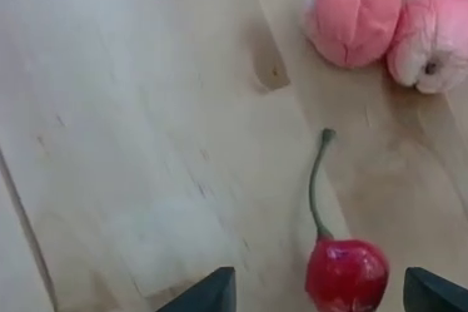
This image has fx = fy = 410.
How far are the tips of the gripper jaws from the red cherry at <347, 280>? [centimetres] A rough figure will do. 1
